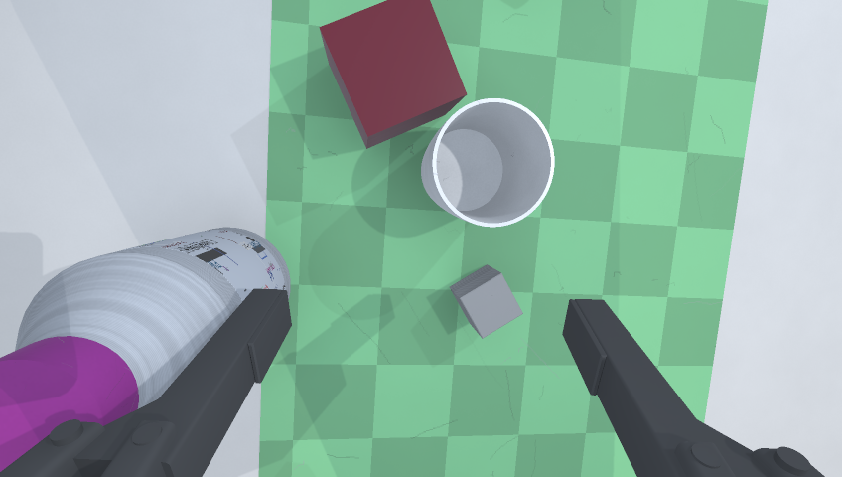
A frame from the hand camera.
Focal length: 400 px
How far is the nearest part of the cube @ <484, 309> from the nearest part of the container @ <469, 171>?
30 mm

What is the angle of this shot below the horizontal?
79°

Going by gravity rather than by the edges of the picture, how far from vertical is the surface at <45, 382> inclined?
90°

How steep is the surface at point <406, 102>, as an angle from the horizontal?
0°

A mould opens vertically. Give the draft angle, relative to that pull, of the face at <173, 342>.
34°

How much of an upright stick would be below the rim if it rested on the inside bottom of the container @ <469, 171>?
49 mm

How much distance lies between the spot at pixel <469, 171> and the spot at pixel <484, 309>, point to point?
72 mm

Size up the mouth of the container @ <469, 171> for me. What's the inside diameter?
48 mm

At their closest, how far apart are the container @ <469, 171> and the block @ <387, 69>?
5 mm

